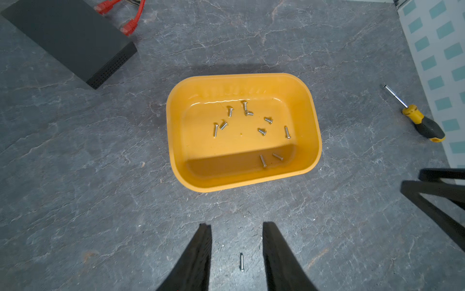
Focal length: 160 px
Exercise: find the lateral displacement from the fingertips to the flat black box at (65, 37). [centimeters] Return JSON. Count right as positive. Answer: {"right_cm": -27.0}
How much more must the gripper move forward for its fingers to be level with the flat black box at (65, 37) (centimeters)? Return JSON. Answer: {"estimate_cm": 23.9}
